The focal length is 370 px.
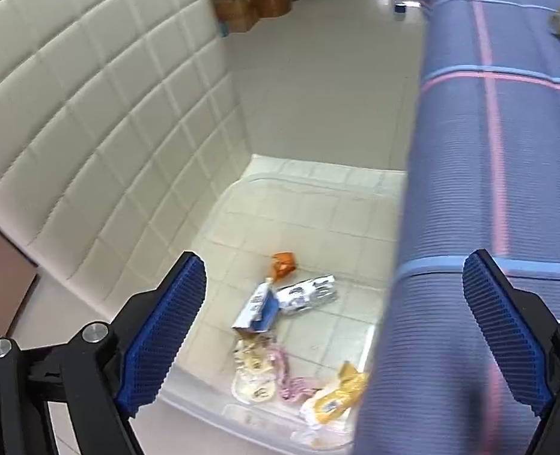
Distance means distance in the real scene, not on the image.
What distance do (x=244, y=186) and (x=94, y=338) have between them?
0.571 metres

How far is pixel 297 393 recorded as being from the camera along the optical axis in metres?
0.399

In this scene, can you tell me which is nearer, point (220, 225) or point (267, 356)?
point (267, 356)

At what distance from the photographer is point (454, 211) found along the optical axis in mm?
176

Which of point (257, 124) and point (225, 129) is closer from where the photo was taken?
point (225, 129)

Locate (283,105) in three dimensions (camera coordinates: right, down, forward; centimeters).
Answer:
(0.8, -50.8, 150.0)

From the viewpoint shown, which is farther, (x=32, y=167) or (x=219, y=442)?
(x=219, y=442)

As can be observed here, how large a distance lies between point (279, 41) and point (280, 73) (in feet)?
1.124

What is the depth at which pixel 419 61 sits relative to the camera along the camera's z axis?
5.012 ft

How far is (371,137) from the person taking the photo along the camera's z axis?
1299 millimetres

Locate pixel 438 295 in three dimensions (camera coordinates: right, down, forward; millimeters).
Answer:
(69, 32, 154)

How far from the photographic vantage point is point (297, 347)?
1.448ft

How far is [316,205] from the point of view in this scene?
587 mm

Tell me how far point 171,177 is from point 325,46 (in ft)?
5.105

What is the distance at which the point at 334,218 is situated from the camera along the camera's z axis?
56.6 centimetres

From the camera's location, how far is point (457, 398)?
125 millimetres

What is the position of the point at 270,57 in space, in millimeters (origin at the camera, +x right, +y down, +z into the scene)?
(-64, -857, 1751)

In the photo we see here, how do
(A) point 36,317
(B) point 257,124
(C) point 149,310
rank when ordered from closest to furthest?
(C) point 149,310 < (A) point 36,317 < (B) point 257,124

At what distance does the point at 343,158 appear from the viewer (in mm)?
1267

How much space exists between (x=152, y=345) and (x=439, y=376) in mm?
111

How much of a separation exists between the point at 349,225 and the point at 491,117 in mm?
354

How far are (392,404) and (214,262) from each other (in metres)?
0.449

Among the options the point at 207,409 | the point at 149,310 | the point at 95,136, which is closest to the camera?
the point at 149,310
